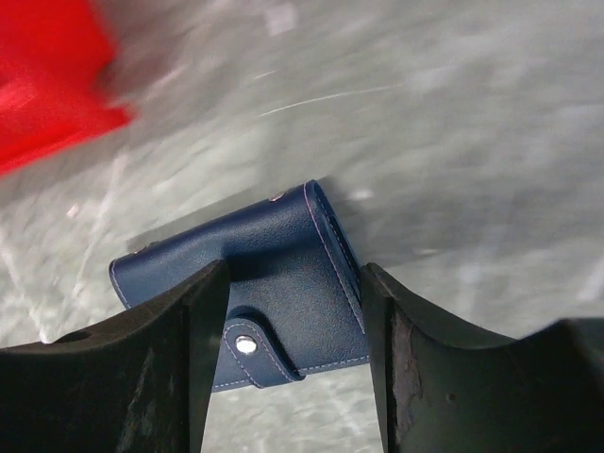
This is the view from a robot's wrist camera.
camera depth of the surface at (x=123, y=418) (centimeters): 6.6
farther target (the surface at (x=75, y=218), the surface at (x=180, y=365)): surface at (x=75, y=218)
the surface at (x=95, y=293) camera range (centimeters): 19.3
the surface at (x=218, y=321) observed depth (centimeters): 13.1
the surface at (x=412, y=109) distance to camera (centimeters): 12.7
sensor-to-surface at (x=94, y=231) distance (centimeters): 17.5
